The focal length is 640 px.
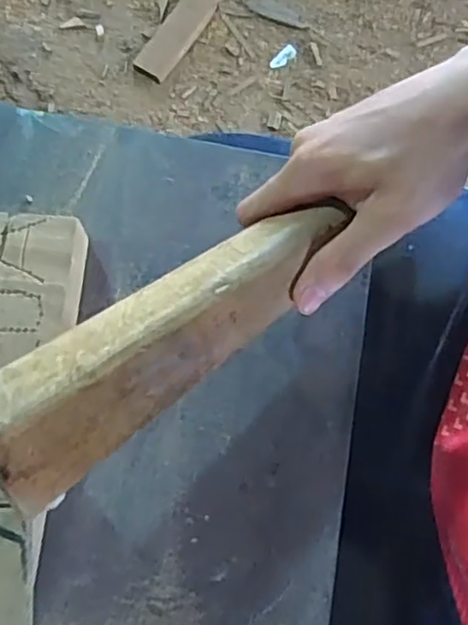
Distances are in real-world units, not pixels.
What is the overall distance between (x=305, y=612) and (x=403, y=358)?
0.178 meters

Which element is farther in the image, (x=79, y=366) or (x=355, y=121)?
(x=355, y=121)

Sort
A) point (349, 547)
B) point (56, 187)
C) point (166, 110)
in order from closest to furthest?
1. point (56, 187)
2. point (349, 547)
3. point (166, 110)

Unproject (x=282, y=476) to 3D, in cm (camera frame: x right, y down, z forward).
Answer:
(2.7, 8.9, 38.1)

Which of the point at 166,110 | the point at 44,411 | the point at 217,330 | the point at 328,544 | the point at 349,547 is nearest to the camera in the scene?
the point at 44,411

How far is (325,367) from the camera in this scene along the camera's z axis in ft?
1.296

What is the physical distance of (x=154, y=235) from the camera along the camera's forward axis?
1.350 feet

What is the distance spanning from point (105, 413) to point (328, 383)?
0.506 ft

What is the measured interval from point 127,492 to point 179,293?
0.137 meters

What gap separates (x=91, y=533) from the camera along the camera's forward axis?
0.373 m

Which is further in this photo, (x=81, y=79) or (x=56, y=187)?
(x=81, y=79)

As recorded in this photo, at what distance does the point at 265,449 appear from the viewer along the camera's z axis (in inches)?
15.15

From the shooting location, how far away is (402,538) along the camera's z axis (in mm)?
453

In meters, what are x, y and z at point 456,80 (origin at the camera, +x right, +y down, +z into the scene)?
(0.110, -0.114, 0.298)

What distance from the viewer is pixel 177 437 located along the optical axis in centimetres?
38.4

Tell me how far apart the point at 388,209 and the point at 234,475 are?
0.174 m

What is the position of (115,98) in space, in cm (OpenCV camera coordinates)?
(-24.7, -44.4, 127.8)

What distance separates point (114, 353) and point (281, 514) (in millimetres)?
156

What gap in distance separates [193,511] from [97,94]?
1097 millimetres

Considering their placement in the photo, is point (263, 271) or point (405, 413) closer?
point (263, 271)

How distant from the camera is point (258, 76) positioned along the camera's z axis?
1.303m

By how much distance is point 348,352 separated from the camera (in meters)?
0.397

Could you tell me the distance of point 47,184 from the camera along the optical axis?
41.6cm
